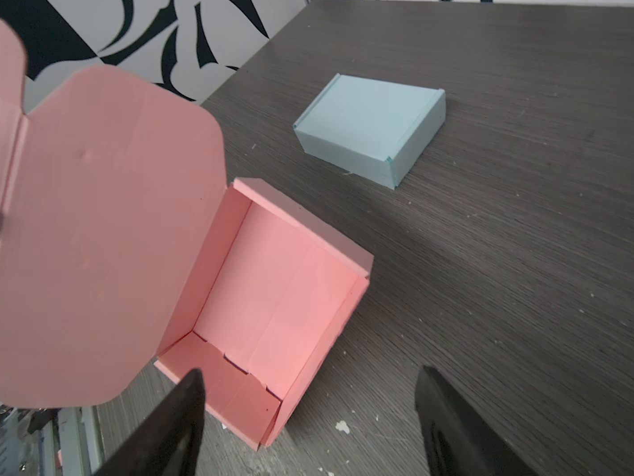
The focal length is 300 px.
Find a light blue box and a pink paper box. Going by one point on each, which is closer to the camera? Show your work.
Light blue box: pixel (369, 124), depth ≈ 33.6 cm
Pink paper box: pixel (131, 261), depth ≈ 18.6 cm
Compare the depths: 18.6 < 33.6
Closer to the camera: pink paper box
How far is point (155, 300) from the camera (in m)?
0.200
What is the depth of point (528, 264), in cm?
23.7
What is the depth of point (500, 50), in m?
0.379
